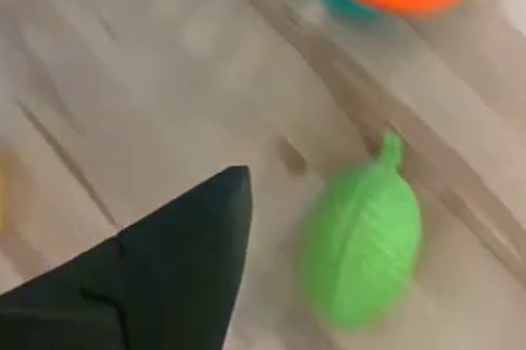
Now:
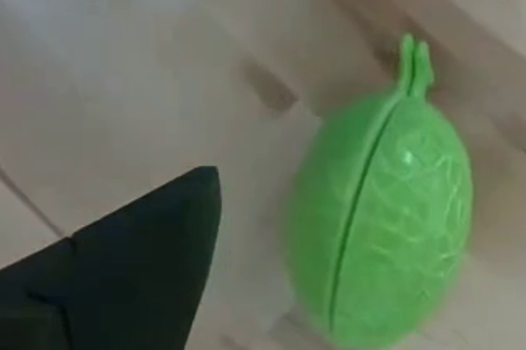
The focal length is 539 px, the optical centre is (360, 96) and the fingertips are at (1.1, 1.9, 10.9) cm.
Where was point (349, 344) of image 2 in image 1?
[339, 319]
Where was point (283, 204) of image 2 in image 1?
[295, 237]
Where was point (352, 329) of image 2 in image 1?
[343, 306]
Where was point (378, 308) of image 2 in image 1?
[359, 294]
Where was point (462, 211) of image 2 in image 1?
[415, 240]
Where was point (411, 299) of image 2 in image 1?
[380, 291]
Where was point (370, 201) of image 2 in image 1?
[361, 224]
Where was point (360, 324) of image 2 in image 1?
[347, 305]
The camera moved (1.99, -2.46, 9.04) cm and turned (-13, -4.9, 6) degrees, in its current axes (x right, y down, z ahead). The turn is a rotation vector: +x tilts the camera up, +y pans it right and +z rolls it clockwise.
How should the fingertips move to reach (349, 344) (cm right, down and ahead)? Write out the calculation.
Match in image 1: (339, 319)
Lens distortion: small
Corrected for the turn = (339, 319) rotated by (13, 4.9, -6) degrees = (401, 185)
Parallax in y = 185 - 344 = -159 px
Pixels from centre = 185 - 96 = 89 px
Depth = (focal length * move down - pixels from centre * move ahead) / parallax = (539 * (-2.46) - 89 * 9.04) / (-159) = (-1325.94 - 804.56) / (-159) = -2130.5 / (-159) = 13.4 cm
Right of the camera = (x - centre x) * depth / focal length = (349 - 360) * 13.4 / 539 = -0.3 cm
Down from the camera = (y - centre y) * depth / focal length = (344 - 96) * 13.4 / 539 = 6.2 cm
Offset = (right, down, depth) - fingertips = (-0.3, 6.2, 13.4) - (1.1, 1.9, 10.9) = (-1.4, 4.3, 2.5) cm
Between the fingers? no
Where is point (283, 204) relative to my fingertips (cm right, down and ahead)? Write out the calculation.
Match in image 1: (295, 237)
Lens distortion: small
Corrected for the turn = (295, 237) rotated by (13, 4.9, -6) degrees = (351, 115)
Parallax in y = 115 - 204 = -89 px
Pixels from centre = 115 - 96 = 19 px
Depth = (focal length * move down - pixels from centre * move ahead) / parallax = (539 * (-2.46) - 19 * 9.04) / (-89) = (-1325.94 - 171.76) / (-89) = -1497.7 / (-89) = 16.8 cm
Right of the camera = (x - centre x) * depth / focal length = (283 - 360) * 16.8 / 539 = -2.4 cm
Down from the camera = (y - centre y) * depth / focal length = (204 - 96) * 16.8 / 539 = 3.4 cm
Offset = (right, down, depth) - fingertips = (-2.4, 3.4, 16.8) - (1.1, 1.9, 10.9) = (-3.5, 1.5, 5.9) cm
Between the fingers? no
